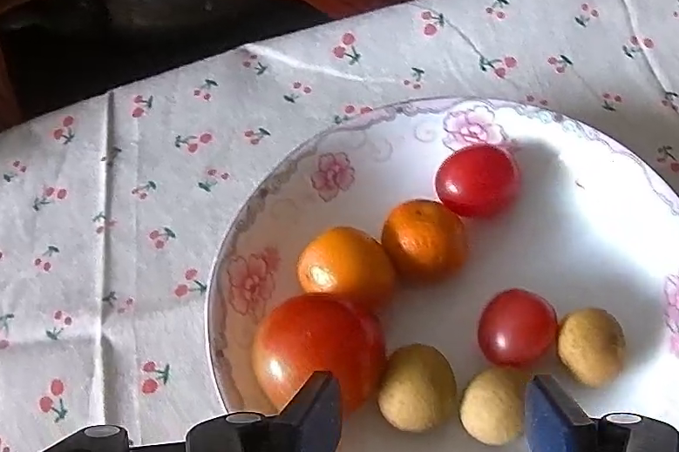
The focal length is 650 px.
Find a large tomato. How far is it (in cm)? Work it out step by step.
Position in the image: (310, 333)
Endpoints: (252, 349), (384, 356)
Span in the image = √((384 - 252)² + (356 - 349)²) = 132 px
Physical span ≈ 4.2 cm
Depth = focal length · physical span / span in the image = 650 · 4.2 / 132 = 20.7 cm
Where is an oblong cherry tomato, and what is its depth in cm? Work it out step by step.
Position in the image: (480, 179)
Endpoints: (435, 181), (519, 181)
Span in the image = 519 - 435 = 84 px
Physical span ≈ 3.4 cm
Depth = focal length · physical span / span in the image = 650 · 3.4 / 84 = 26.3 cm
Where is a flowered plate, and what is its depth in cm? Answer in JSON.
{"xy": [596, 230], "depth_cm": 26.3}
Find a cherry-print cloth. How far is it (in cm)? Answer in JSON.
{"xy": [30, 301], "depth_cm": 24.8}
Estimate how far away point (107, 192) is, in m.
0.28
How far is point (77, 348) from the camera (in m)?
0.24
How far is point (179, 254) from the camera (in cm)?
26.7
